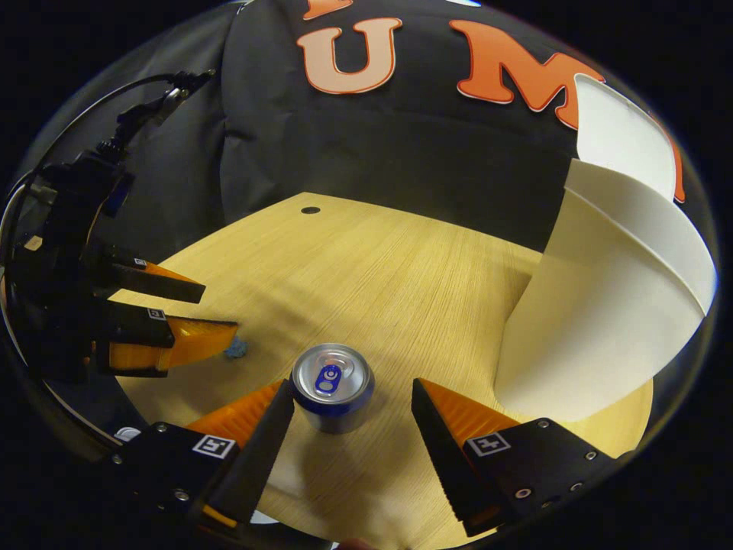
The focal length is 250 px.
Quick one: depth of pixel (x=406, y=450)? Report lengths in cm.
About 18.0 centimeters
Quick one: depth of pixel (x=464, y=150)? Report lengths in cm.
About 43.0 centimeters
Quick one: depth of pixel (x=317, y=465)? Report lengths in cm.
About 16.0 centimeters
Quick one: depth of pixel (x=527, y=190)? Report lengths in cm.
About 41.6 centimeters
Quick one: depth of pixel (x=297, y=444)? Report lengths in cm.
About 17.7 centimeters
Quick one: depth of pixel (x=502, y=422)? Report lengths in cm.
About 8.4 centimeters
